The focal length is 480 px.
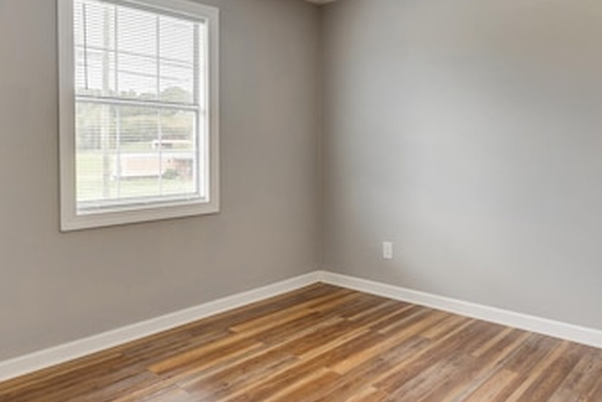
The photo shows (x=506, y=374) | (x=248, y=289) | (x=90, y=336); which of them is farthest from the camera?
(x=248, y=289)

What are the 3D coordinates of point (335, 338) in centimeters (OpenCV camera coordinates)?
(25, 87, 320)

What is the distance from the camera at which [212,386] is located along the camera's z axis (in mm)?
2662

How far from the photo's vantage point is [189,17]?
3444mm

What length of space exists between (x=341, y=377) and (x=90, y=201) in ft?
6.01

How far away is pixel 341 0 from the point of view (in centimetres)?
411

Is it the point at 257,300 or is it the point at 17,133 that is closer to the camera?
the point at 17,133

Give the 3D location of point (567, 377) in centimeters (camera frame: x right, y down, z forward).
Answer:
(144, 94, 253)

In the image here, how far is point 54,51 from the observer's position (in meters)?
2.88

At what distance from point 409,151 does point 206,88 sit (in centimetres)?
162

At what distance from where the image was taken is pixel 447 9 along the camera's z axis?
3.39m

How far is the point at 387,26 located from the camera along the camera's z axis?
149 inches

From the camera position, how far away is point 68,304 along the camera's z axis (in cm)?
309

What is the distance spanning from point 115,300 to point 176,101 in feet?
4.49

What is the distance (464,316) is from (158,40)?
2.91 meters

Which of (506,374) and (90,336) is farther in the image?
(90,336)

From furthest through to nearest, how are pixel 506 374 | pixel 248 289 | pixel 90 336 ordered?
1. pixel 248 289
2. pixel 90 336
3. pixel 506 374

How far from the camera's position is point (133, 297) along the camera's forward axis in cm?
335

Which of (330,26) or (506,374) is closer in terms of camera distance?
(506,374)

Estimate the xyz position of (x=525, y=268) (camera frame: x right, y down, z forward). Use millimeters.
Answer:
(1524, 446, 3133)

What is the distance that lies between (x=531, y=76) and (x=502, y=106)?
28 centimetres

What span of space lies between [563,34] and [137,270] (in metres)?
3.14

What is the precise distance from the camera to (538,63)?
2.94 metres
